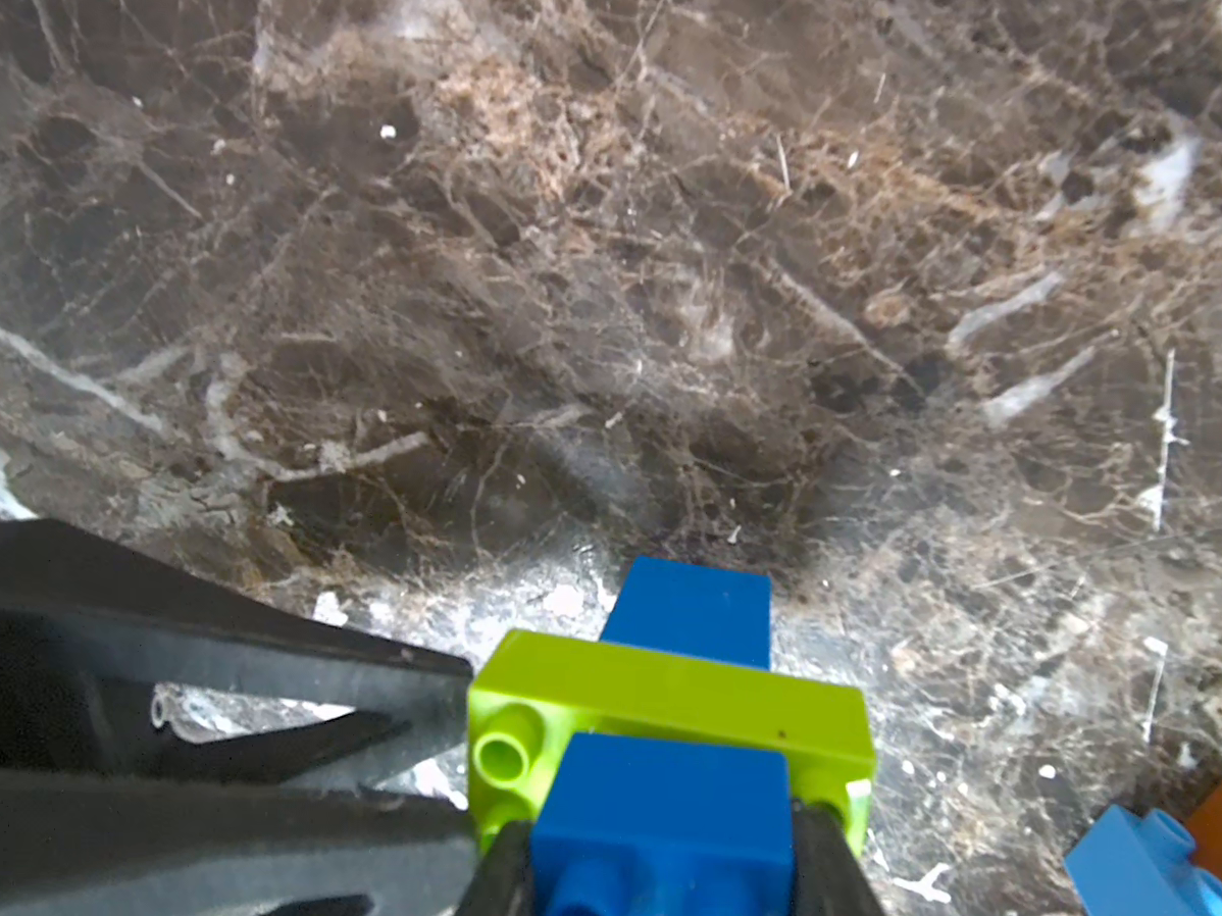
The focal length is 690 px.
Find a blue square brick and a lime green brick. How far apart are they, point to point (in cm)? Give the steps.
Blue square brick: pixel (692, 611), depth ≈ 14.0 cm
Lime green brick: pixel (556, 688), depth ≈ 11.0 cm
Gap across the image ≈ 2.4 cm
Depth gap = 14.0 - 11.0 = 3.0 cm
Total distance = √(gap across the image² + depth gap²) = √(2.4² + 3.0²) = 3.8 cm
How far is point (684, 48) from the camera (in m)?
0.135
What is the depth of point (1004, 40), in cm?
12.7
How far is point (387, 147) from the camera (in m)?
0.147
